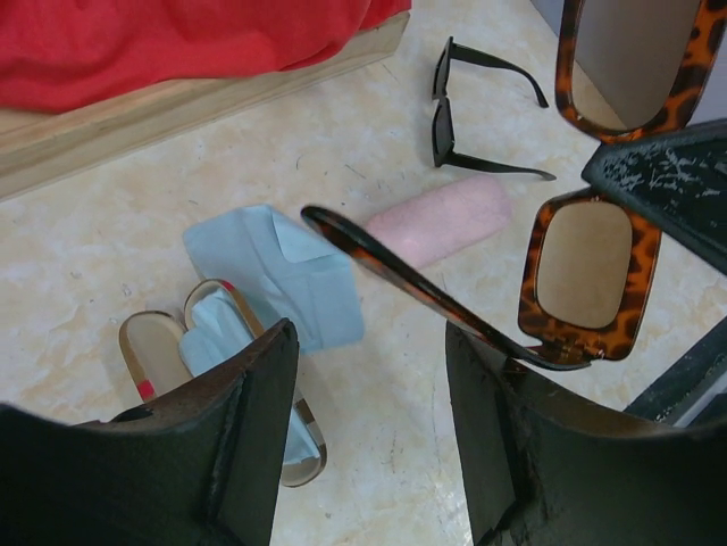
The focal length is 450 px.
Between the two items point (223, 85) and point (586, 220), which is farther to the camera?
point (223, 85)

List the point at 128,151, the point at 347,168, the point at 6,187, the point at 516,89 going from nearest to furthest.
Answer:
1. the point at 6,187
2. the point at 128,151
3. the point at 347,168
4. the point at 516,89

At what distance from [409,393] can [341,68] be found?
1.084 feet

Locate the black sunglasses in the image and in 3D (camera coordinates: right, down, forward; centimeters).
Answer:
(441, 114), at (7.3, -16.2, 45.0)

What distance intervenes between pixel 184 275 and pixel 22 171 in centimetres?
13.7

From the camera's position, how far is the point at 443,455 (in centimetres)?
36.7

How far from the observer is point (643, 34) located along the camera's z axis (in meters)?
0.130

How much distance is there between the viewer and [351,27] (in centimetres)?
33.6

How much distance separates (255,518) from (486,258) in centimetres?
37.9

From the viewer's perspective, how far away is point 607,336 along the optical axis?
0.544ft

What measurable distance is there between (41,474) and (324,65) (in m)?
0.458

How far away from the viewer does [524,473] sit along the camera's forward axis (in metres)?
0.072

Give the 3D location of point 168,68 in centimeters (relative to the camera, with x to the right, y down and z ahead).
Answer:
(-16.3, -16.6, 35.7)

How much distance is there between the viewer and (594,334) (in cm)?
16.8

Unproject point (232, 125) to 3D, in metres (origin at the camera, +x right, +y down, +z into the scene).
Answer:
(-0.128, -0.139, 0.414)

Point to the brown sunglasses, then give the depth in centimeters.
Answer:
(579,267), 16.7 centimeters

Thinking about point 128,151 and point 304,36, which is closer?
point 304,36

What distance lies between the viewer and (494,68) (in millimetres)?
536

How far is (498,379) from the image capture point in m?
0.093

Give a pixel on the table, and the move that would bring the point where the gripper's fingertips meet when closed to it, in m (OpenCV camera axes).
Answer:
(114,250), offset (-0.203, -0.037, 0.200)
